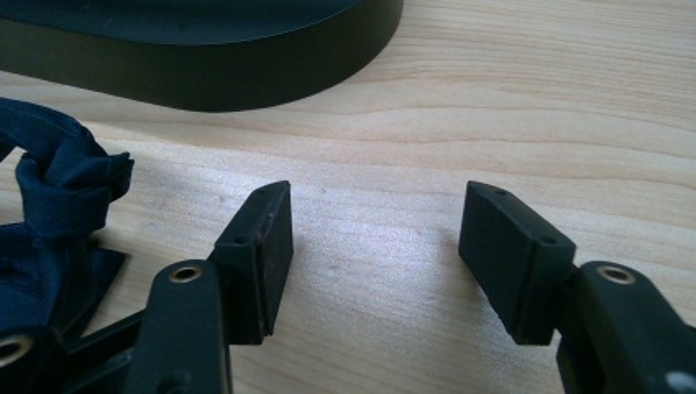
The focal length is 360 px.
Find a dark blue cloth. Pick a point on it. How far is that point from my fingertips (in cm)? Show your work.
Where the fingertips would meet: pixel (375, 224), depth ≈ 11.2 cm
Dark blue cloth: pixel (59, 271), depth ≈ 7.9 cm
Ahead = object depth − fingertip depth = 7.9 − 11.2 = -3.3 cm
Right of the fingertips ≈ -7.3 cm
Down from the fingertips ≈ 0.8 cm
Distance = √(ahead² + right² + down²) = √((-3.3)² + (-7.3)² + 0.8²) = 8.1 cm
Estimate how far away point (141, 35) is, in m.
0.154
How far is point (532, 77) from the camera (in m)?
0.145
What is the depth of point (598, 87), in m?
0.143
